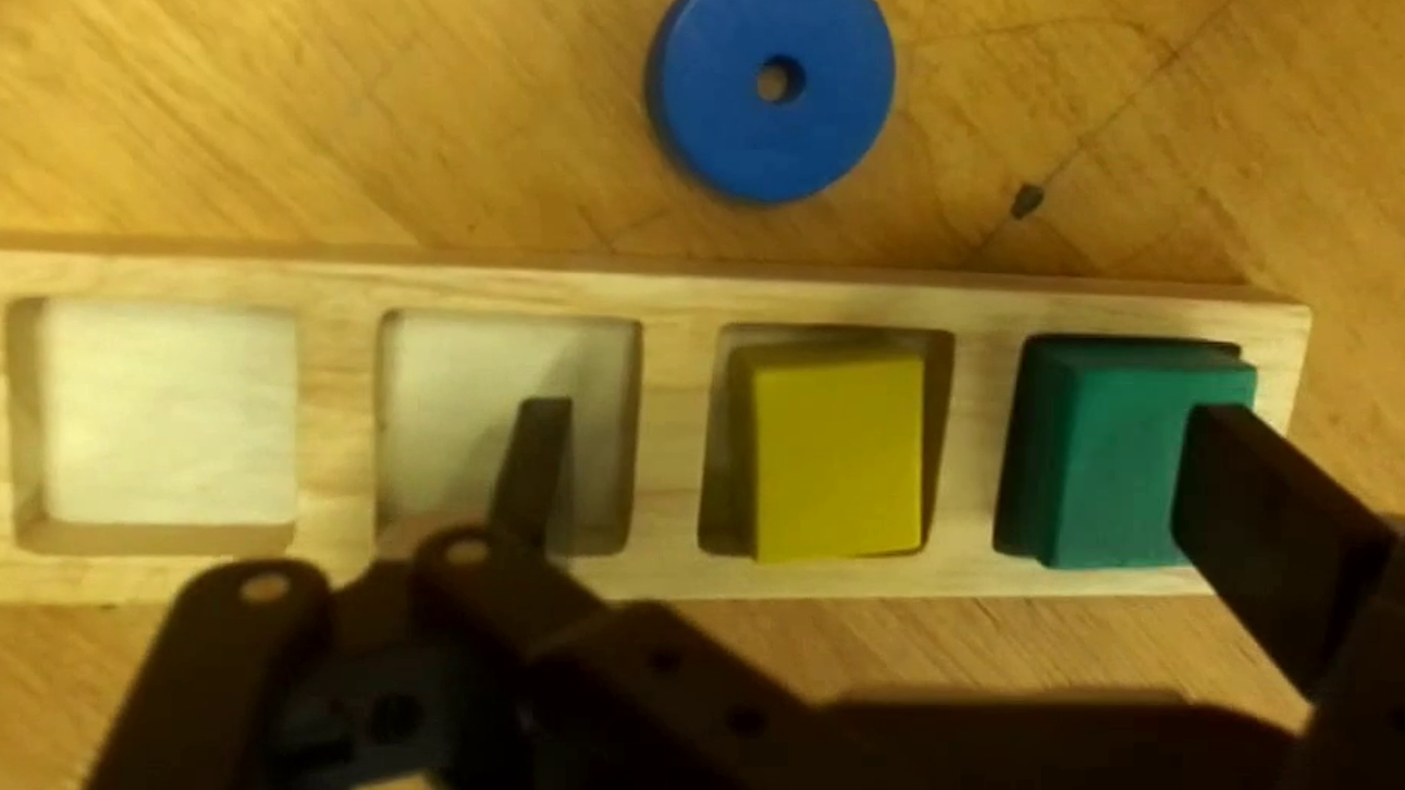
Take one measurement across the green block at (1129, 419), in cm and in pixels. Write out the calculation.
Physical span ~ 3.7 cm
Endpoints: (1111, 568), (1140, 337)
Span in pixels = sqrt((1140 - 1111)**2 + (568 - 337)**2) = 233 px
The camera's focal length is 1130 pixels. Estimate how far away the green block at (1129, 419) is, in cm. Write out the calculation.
Distance = focal length * physical span / span in pixels = 1130 * 3.7 / 233 = 17.9 cm
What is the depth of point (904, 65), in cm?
18.2
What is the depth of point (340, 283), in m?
0.162
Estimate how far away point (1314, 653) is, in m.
0.129
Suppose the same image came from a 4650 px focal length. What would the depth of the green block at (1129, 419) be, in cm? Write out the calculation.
Distance = focal length * physical span / span in pixels = 4650 * 3.7 / 233 = 73.8 cm
